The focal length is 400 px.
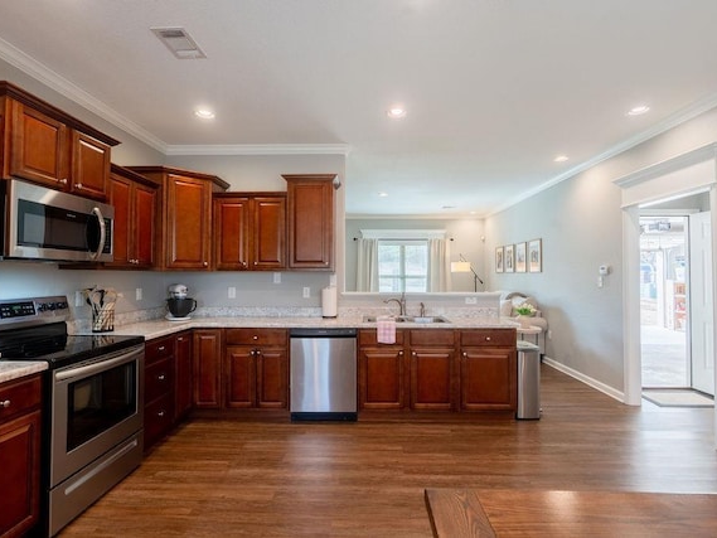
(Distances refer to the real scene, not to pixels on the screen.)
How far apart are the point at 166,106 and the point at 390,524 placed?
339 cm

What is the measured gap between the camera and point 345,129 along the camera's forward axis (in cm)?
371

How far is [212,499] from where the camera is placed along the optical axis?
2352mm

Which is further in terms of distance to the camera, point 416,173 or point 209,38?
point 416,173

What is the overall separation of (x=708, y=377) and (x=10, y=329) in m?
6.28

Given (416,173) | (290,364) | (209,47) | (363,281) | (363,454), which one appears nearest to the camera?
(209,47)

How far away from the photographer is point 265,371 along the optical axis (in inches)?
141

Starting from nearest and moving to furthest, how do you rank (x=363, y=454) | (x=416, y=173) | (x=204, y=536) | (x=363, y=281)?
(x=204, y=536) < (x=363, y=454) < (x=416, y=173) < (x=363, y=281)

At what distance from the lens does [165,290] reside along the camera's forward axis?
417cm

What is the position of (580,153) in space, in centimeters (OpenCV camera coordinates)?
(248, -129, 436)

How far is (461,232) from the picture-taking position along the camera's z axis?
915 centimetres

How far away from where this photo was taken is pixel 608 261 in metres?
4.27

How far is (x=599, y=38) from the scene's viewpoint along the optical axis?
2255 millimetres

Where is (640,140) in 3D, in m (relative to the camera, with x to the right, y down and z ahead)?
(2.72, -1.24, 3.75)

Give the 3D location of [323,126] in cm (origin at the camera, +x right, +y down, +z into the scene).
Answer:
(-32, -131, 366)

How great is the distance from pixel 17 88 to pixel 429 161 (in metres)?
3.80

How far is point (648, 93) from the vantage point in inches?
115

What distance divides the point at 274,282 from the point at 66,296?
181cm

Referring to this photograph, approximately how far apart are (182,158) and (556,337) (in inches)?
210

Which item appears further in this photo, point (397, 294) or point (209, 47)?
point (397, 294)

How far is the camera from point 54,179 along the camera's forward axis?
7.58ft

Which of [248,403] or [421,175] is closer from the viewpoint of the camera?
[248,403]

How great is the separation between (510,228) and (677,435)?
4.68m
